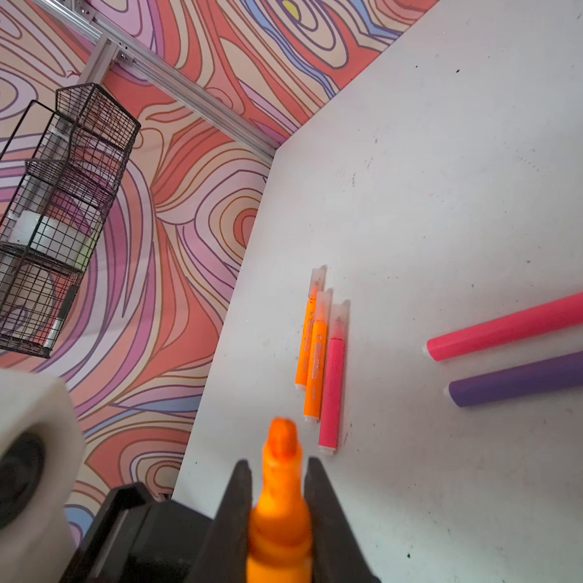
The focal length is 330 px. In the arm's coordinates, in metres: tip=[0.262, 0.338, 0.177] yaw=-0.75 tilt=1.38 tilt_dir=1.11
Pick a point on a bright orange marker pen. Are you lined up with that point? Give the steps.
Bright orange marker pen: at (282, 509)
Going straight down, the gripper lands at: (269, 476)
Offset right in the picture ≈ 0.019 m
Offset up in the picture ≈ -0.011 m
Picture right, in the arm's axes = (cos(yaw), sin(yaw)) = (cos(-0.75), sin(-0.75)) = (0.732, -0.682)
Picture up, in the arm's axes = (-sin(yaw), cos(yaw)) = (0.682, 0.732)
Move = offset right × picture right + offset up × picture up = 0.019 × (0.732, -0.682) + (-0.011) × (0.682, 0.732) = (0.006, -0.021) m
Goal = tip + move = (0.262, 0.338) + (0.006, -0.021) = (0.268, 0.317) m
Length of the move = √(0.006² + (-0.021)²) = 0.022 m
Lined up (within 0.02 m)? 0.022 ≥ 0.02, so no
